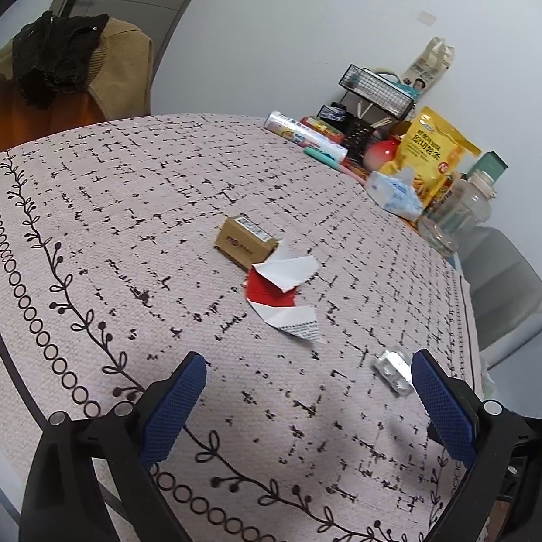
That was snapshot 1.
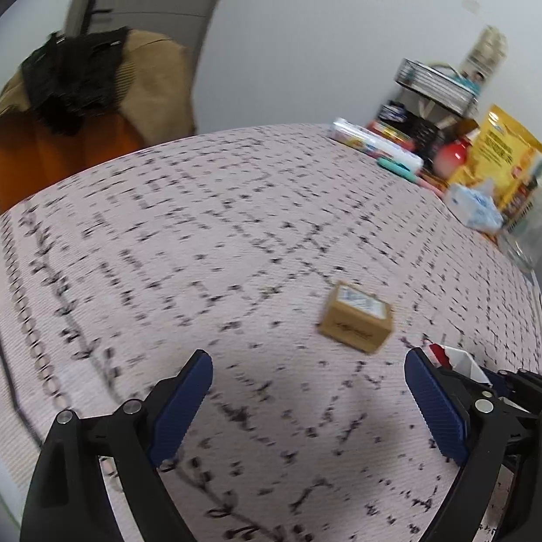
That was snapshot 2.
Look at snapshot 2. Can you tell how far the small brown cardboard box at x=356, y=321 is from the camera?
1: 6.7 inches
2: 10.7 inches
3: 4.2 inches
1
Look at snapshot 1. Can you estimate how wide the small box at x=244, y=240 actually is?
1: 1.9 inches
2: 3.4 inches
1
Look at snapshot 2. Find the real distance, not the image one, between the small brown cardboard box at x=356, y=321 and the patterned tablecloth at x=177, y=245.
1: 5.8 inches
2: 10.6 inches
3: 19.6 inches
1
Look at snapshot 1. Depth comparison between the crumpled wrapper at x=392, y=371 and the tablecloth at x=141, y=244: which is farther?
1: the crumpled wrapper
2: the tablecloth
1
